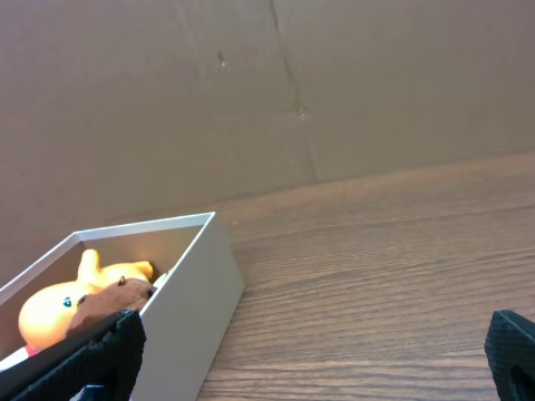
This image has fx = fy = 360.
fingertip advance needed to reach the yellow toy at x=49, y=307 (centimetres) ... 16.3
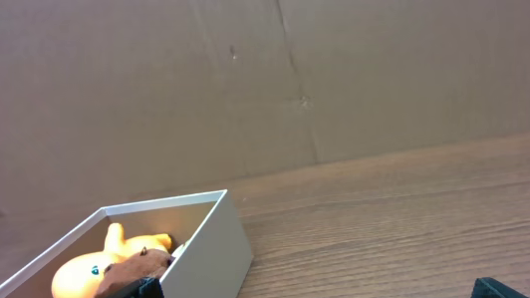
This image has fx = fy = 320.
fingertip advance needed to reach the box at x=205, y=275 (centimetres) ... 17.0
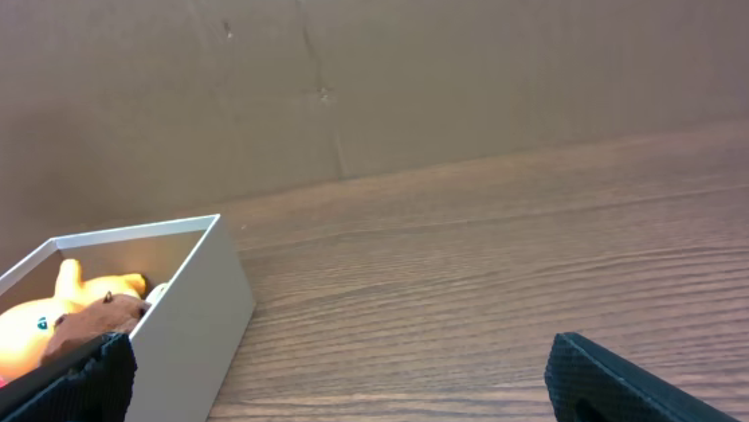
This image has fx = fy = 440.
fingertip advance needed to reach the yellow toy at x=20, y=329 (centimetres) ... 16.4
